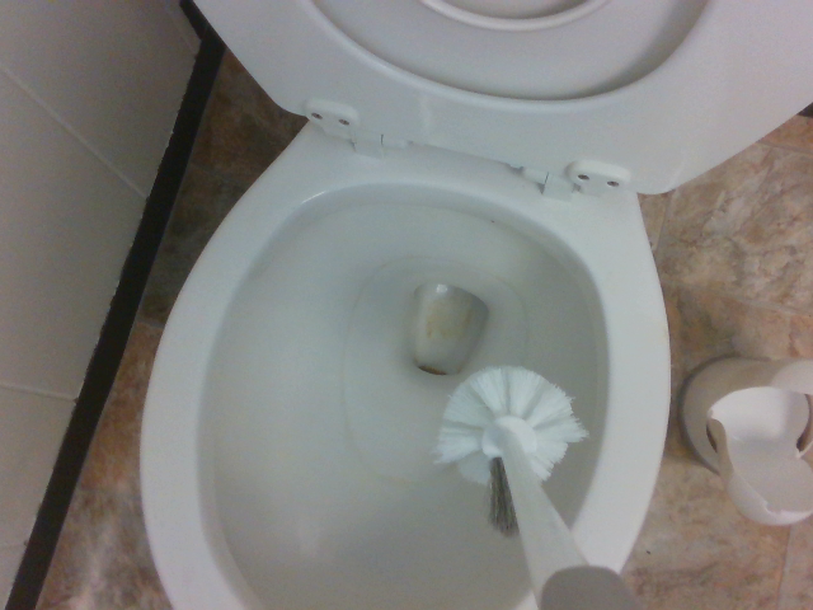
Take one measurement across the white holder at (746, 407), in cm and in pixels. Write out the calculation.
Real size: about 16.0 cm
Edges: (746, 359), (746, 515)
Apparent size = 515 - 359 = 156 px
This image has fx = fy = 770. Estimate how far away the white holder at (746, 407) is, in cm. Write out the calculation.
Depth = focal length * real size / apparent size = 770 * 16.0 / 156 = 79.0 cm
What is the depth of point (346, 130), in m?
0.528
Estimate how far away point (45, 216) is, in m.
0.665
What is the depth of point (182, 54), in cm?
82.1
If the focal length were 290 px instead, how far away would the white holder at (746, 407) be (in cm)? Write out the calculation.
Depth = focal length * real size / apparent size = 290 * 16.0 / 156 = 29.7 cm
